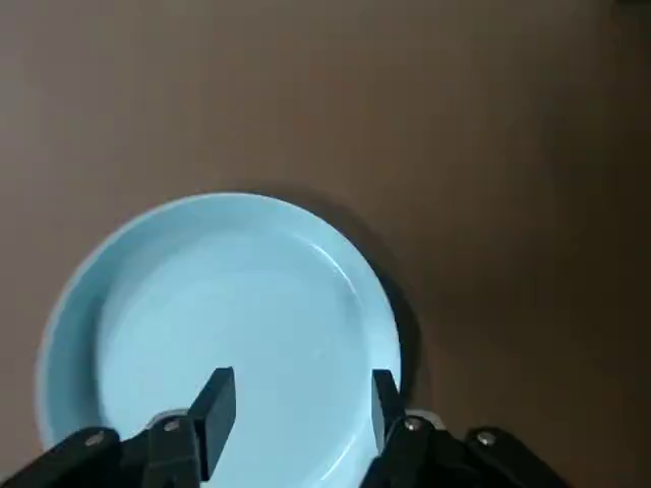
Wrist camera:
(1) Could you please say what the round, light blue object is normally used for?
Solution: It is normally used for serving or holding food.
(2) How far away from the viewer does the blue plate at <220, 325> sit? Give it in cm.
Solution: 21.9 centimeters
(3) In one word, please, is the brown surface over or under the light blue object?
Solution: Under
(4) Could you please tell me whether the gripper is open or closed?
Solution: The gripper is open.
